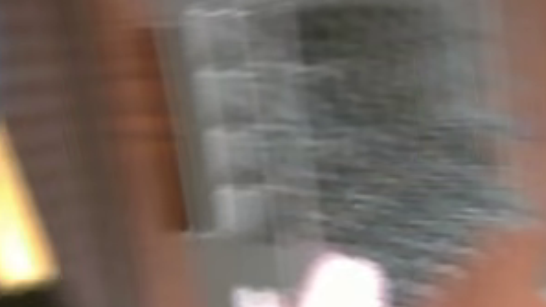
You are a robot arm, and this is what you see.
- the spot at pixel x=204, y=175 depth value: 0.418 metres
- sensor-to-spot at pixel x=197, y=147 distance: 0.419 metres
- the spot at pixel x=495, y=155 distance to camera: 0.828 metres
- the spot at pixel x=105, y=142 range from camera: 0.376 metres
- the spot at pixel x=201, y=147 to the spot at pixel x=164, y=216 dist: 0.054 metres
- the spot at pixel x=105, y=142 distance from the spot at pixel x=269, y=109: 0.107 metres
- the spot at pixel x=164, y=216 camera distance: 0.415 metres
